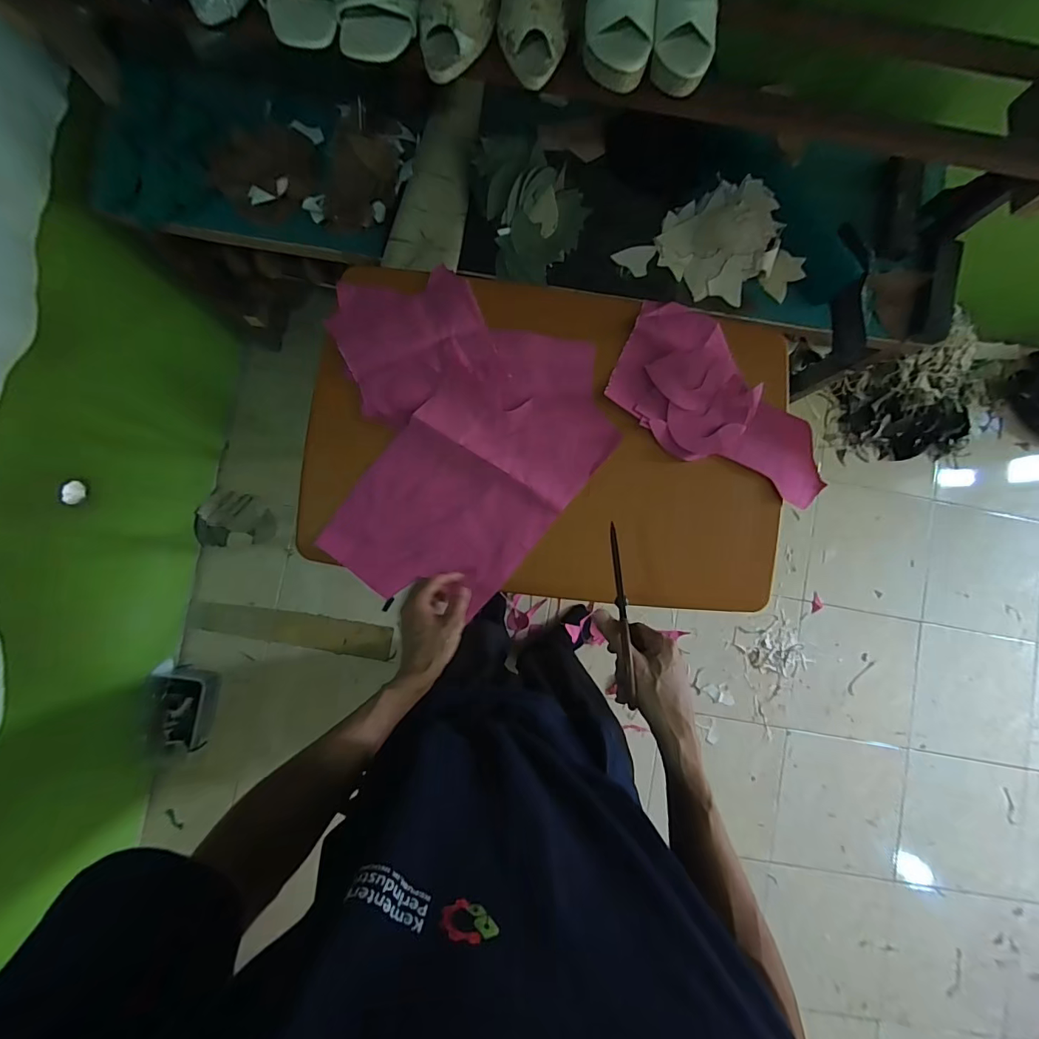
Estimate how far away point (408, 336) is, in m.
0.701
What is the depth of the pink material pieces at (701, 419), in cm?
74.6
